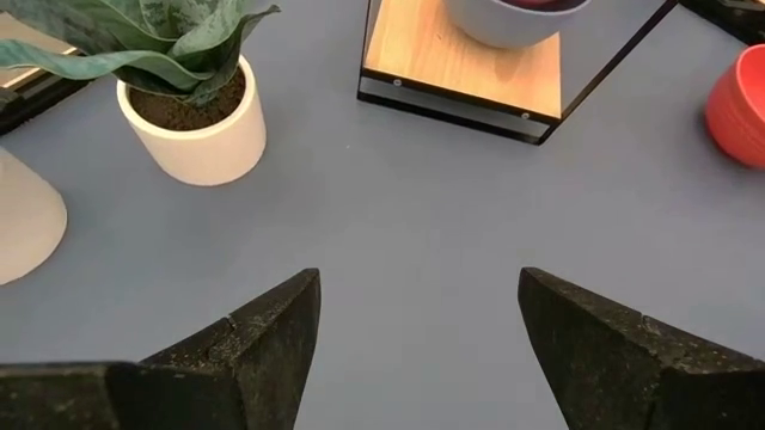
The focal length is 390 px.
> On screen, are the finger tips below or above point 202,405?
above
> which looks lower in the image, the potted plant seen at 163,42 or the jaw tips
the jaw tips
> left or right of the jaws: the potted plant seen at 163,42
left
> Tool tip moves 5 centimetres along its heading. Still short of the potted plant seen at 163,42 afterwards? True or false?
true
